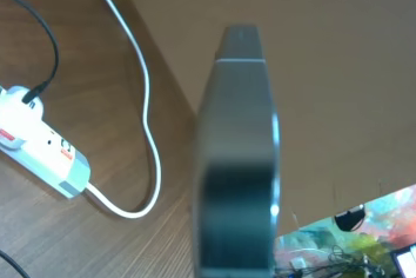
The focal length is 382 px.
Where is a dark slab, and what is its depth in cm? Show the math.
Location: (236, 187)
Edge pixels: (198, 200), (278, 202)
Apparent span = sqrt((278 - 198)**2 + (202 - 200)**2) = 80 px
True span ~ 1.1 cm
Distance from the camera = focal length * true span / apparent span = 382 * 1.1 / 80 = 5.3 cm
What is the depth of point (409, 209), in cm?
251.6
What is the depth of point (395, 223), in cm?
256.3
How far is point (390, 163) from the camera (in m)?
0.93
